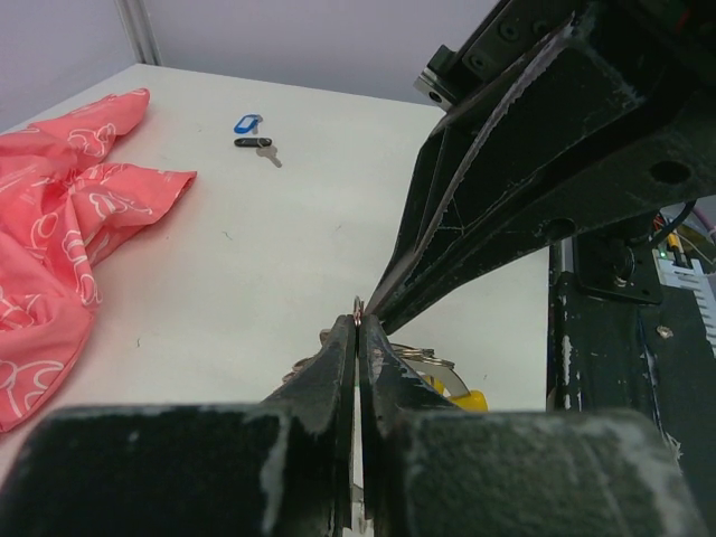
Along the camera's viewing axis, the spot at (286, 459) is 35 millimeters out.
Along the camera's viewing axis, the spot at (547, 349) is 342 millimeters out.
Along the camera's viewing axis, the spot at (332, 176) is 512 millimeters out.
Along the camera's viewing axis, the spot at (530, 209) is 121 millimeters out.
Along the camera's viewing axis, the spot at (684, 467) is 272 millimeters out.
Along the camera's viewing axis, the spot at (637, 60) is 86 millimeters out.
